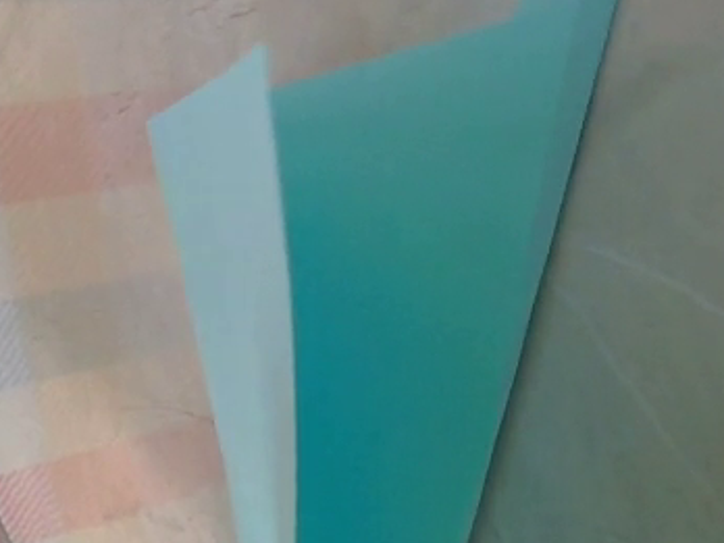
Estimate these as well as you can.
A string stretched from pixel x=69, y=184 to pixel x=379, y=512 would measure 18.2 centimetres.
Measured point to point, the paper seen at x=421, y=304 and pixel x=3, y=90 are 26.9 centimetres apart.
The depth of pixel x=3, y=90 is 32.2 centimetres.
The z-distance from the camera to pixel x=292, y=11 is 13.5 centimetres.
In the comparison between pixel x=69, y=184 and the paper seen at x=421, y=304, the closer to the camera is the paper seen at x=421, y=304.
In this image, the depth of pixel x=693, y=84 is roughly 8.1 centimetres.
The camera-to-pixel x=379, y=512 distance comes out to 12.8 centimetres.
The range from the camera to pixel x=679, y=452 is 8.8 centimetres.
